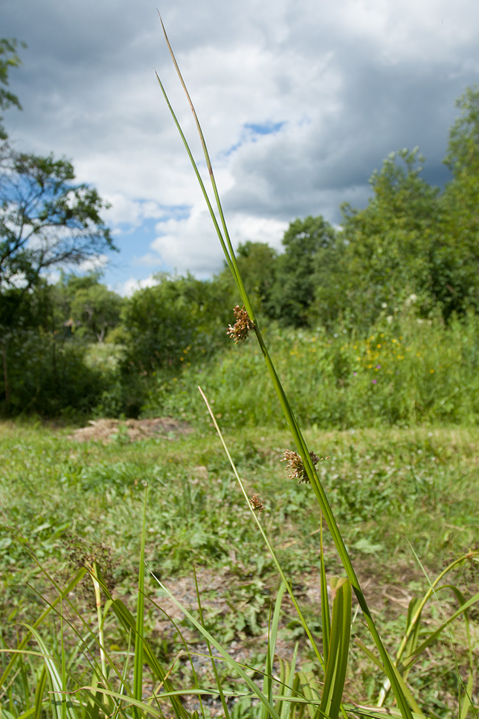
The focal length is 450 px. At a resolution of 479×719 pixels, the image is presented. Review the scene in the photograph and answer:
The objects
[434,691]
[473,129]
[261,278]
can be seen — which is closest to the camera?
[434,691]

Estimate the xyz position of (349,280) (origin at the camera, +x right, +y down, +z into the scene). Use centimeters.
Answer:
(213, -153, 873)

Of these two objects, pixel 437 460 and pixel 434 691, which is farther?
pixel 437 460

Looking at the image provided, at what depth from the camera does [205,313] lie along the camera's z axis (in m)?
8.42

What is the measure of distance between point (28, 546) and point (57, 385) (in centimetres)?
484

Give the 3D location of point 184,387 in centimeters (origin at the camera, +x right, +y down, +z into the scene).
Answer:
(-78, 40, 642)

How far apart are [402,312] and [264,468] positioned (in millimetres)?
4886

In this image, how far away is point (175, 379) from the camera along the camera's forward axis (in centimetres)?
654

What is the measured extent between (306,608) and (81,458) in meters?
2.53

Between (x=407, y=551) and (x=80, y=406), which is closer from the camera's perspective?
(x=407, y=551)

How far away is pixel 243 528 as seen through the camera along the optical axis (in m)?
2.60

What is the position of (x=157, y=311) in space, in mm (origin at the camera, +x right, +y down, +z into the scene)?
(-1458, -857, 8039)

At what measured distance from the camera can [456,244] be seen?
29.5 ft

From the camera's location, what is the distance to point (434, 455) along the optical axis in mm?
3557

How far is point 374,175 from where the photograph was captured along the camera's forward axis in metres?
28.0

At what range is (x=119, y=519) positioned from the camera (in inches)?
104

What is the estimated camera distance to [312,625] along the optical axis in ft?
6.16

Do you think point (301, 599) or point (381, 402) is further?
point (381, 402)

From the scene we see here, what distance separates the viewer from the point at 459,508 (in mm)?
2760

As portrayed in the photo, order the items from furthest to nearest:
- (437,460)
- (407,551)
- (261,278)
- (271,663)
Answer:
1. (261,278)
2. (437,460)
3. (407,551)
4. (271,663)

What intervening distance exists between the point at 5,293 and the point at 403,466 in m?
7.32

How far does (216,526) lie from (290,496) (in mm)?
563

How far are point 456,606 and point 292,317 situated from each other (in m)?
31.0
